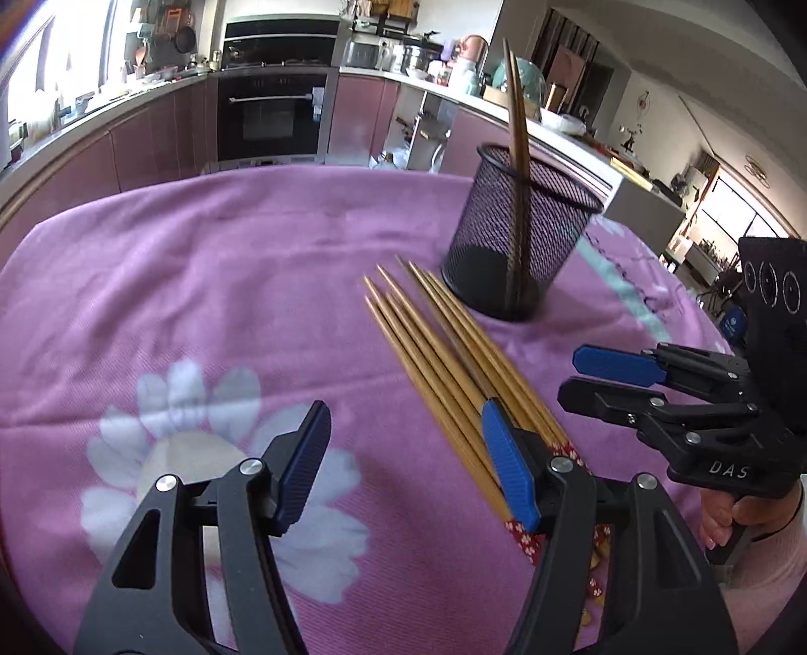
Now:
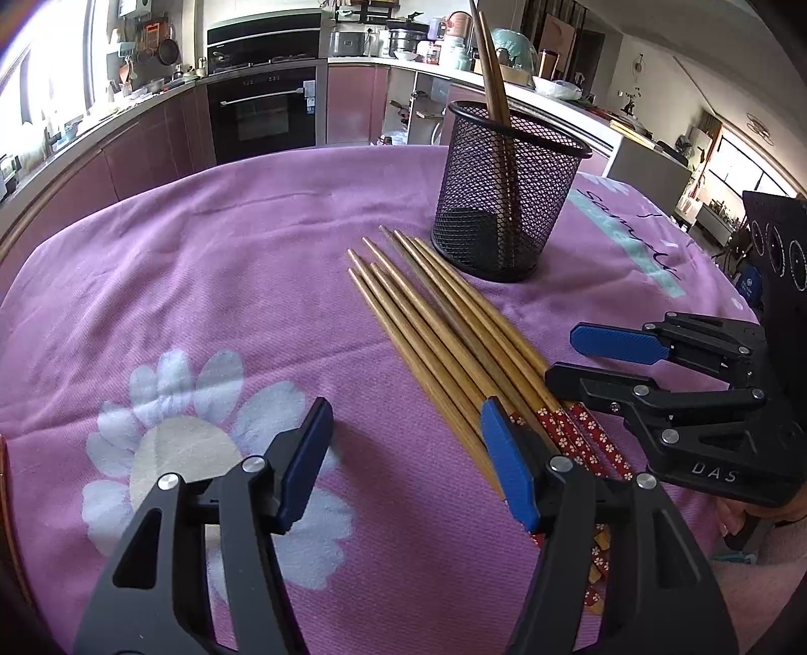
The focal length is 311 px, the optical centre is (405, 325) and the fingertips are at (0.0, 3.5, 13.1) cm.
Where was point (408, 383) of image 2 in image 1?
[421, 414]
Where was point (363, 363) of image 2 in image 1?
[379, 392]
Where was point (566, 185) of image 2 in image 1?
[576, 237]
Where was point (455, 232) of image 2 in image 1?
[466, 269]
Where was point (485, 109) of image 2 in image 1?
[508, 155]
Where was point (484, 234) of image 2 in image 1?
[494, 274]
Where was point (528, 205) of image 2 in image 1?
[538, 251]
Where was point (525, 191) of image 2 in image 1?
[538, 242]
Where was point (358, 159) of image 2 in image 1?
[374, 182]
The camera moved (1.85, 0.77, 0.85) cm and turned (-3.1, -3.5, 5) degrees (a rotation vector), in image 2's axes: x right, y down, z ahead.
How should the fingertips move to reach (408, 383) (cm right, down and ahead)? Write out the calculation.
Match in image 1: (421, 414)
Lens distortion: small
With the camera's turn undone = (421, 414) rotated by (3.1, 3.5, -5) degrees = (447, 394)
Parallax in x = 447 − 408 = 39 px
Pixels from centre = 447 − 405 = 42 px
Depth = (focal length × move right − pixels from centre × move ahead) ÷ parallax = (311 × 1.85 − 42 × 0.85) ÷ 39 = (575.35 − 35.7) ÷ 39 = 539.65 ÷ 39 = 13.8 cm
Right of the camera = (x − centre x) × depth ÷ focal length = (408 − 405) × 13.8 ÷ 311 = 0.1 cm
Down from the camera = (y − centre y) × depth ÷ focal length = (383 − 325) × 13.8 ÷ 311 = 2.6 cm
From the fingertips = (right, down, depth) − fingertips = (0.1, 2.6, 13.8) − (0.0, 3.5, 13.1) = (0.1, -0.9, 0.7) cm
Between the fingers? maybe
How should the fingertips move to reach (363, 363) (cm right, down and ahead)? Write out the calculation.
Match in image 1: (379, 392)
Lens distortion: small
With the camera's turn undone = (379, 392) rotated by (3.1, 3.5, -5) degrees = (403, 376)
Parallax in x = 403 − 363 = 40 px
Pixels from centre = 403 − 405 = -2 px
Depth = (focal length × move right − pixels from centre × move ahead) ÷ parallax = (311 × 1.85 − (-2) × 0.85) ÷ 40 = (575.35 − (-1.7)) ÷ 40 = 577.05 ÷ 40 = 14.4 cm
Right of the camera = (x − centre x) × depth ÷ focal length = (363 − 405) × 14.4 ÷ 311 = -1.9 cm
Down from the camera = (y − centre y) × depth ÷ focal length = (363 − 325) × 14.4 ÷ 311 = 1.8 cm
From the fingertips = (right, down, depth) − fingertips = (-1.9, 1.8, 14.4) − (0.0, 3.5, 13.1) = (-1.9, -1.7, 1.3) cm
Between the fingers? no
